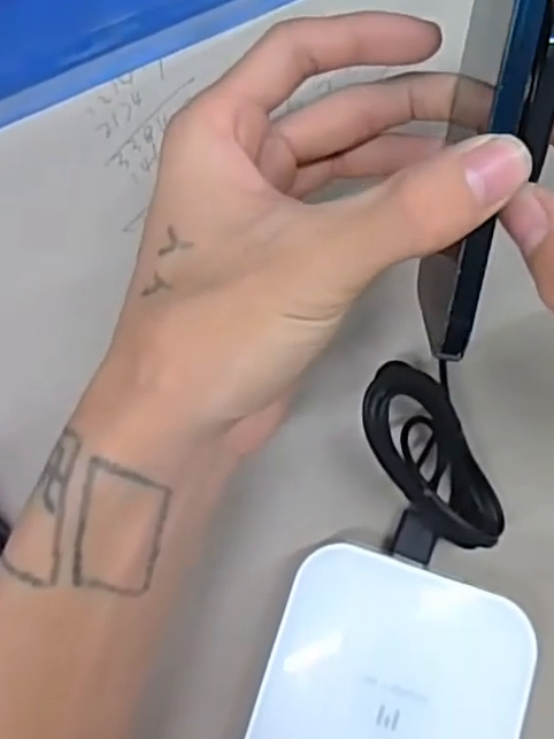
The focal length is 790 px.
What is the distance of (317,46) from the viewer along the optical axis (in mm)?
224

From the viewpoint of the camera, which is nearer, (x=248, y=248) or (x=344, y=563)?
(x=248, y=248)

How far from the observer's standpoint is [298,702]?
0.977 ft

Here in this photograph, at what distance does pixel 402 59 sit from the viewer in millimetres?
228

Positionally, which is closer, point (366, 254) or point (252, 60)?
point (366, 254)

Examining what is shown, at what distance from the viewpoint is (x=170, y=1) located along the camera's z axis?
1.037ft

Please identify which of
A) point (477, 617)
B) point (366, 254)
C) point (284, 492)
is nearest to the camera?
point (366, 254)

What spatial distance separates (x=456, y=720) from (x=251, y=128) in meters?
0.21

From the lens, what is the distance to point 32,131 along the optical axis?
35.1 centimetres

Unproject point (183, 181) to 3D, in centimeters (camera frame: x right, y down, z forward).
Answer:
(-2.6, -5.2, 21.4)

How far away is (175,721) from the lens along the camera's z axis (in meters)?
0.33

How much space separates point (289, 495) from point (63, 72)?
0.21 metres

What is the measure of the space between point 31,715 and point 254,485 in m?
0.12

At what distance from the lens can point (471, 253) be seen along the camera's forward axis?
0.20 m

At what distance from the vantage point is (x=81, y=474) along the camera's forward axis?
0.695 ft

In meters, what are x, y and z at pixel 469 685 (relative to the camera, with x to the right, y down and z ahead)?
(0.068, 0.107, 0.291)

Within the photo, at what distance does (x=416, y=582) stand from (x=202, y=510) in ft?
0.33

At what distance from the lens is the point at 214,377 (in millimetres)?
199

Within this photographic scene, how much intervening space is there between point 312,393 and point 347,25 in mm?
150

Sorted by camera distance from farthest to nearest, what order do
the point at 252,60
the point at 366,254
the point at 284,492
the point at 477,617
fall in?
the point at 284,492 > the point at 477,617 > the point at 252,60 > the point at 366,254

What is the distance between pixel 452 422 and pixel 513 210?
118 mm

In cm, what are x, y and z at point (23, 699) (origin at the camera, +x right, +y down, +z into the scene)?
(-6.5, 8.3, 23.1)
